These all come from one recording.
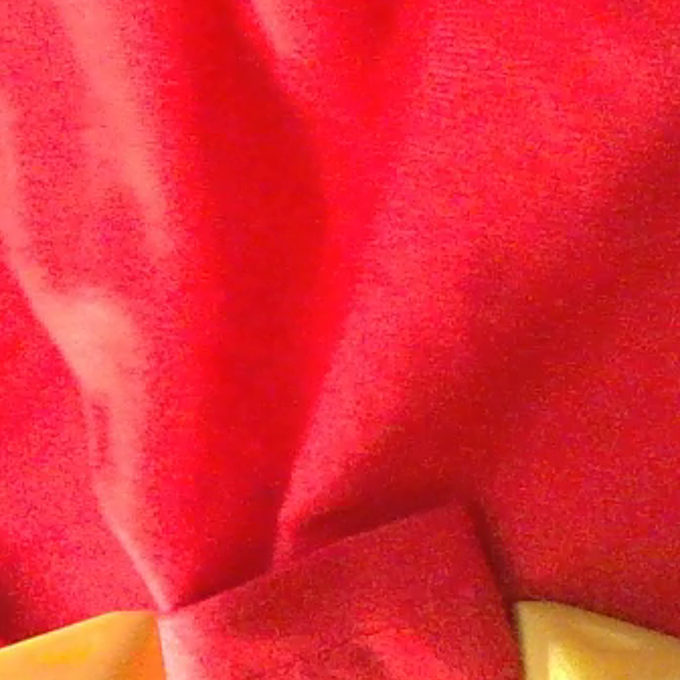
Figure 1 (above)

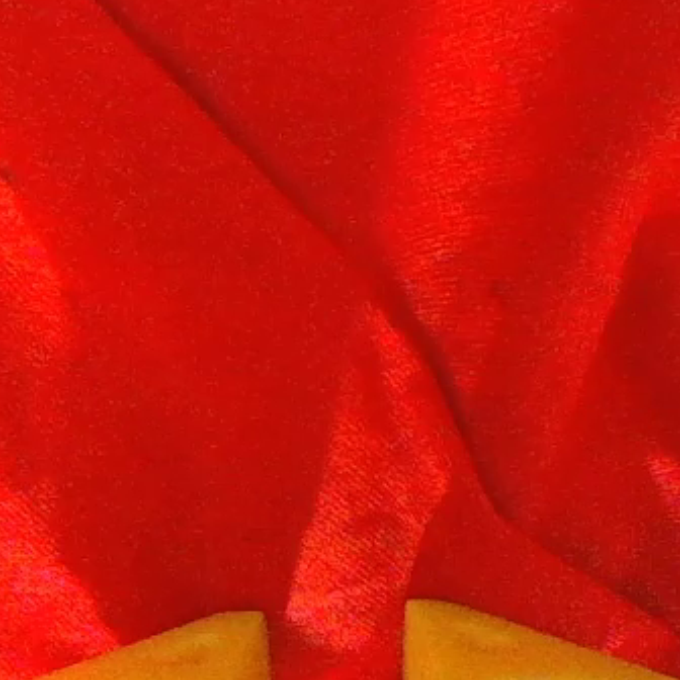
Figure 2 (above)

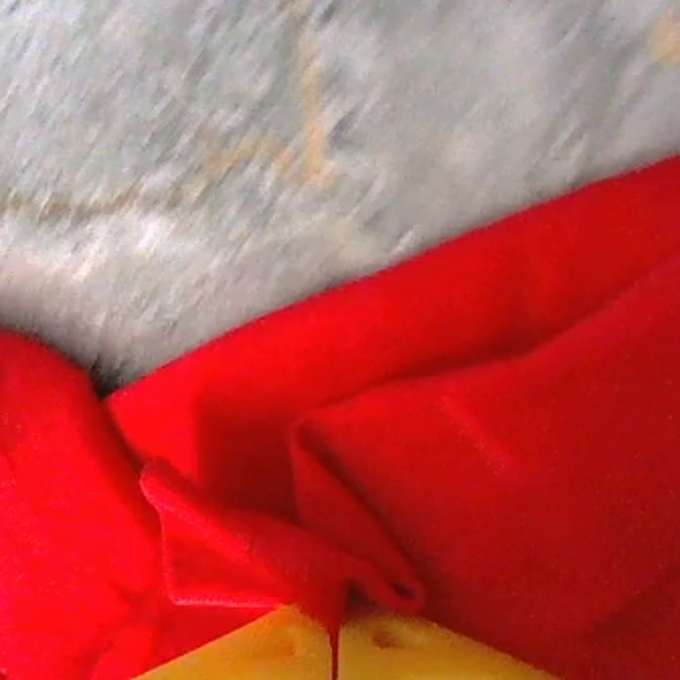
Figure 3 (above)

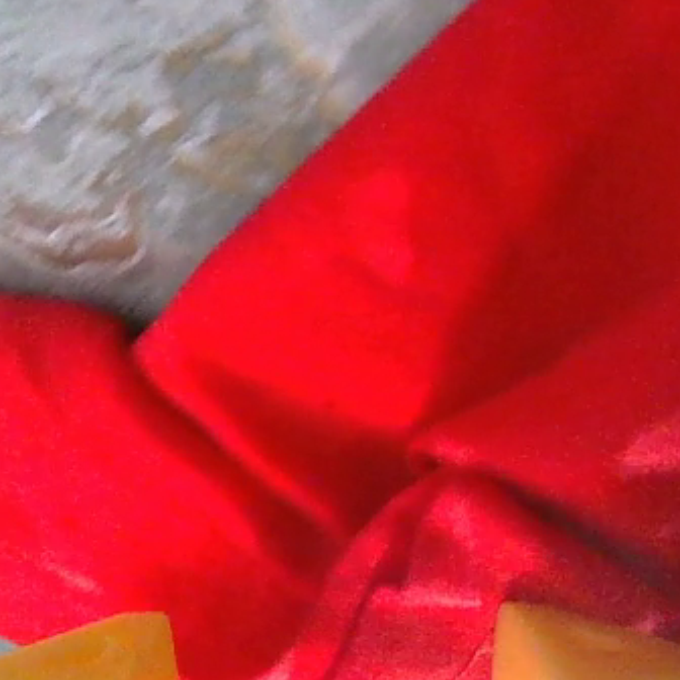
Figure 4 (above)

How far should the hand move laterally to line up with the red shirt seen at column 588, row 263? 0.020 m right
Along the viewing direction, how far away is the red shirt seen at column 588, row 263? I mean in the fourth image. 0.065 m
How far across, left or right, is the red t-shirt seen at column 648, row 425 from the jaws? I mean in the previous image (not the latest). 0.028 m right
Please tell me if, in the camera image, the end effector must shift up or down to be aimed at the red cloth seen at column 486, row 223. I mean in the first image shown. Up
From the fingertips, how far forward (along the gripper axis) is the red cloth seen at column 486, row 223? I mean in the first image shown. 0.010 m
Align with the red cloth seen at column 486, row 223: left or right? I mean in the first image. Right
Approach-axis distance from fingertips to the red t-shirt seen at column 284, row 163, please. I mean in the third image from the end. 0.015 m
